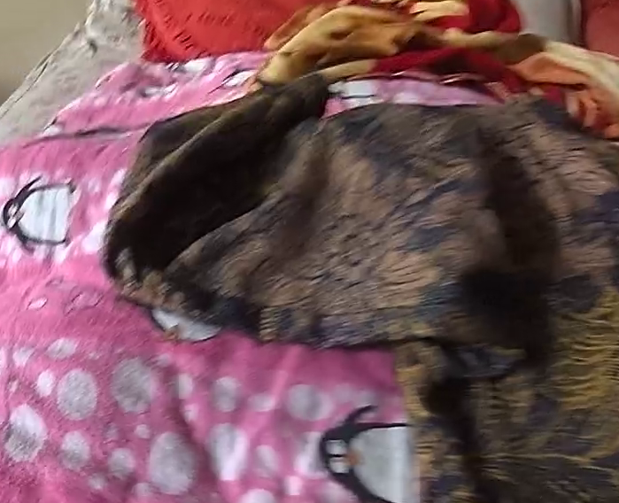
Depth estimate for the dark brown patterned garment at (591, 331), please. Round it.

0.24 m

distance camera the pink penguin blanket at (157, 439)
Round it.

0.20 m

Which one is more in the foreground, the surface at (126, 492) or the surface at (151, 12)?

The surface at (126, 492)

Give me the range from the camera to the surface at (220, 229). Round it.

0.26 m

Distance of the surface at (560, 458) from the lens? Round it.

0.20 m

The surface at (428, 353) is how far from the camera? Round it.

0.23 m

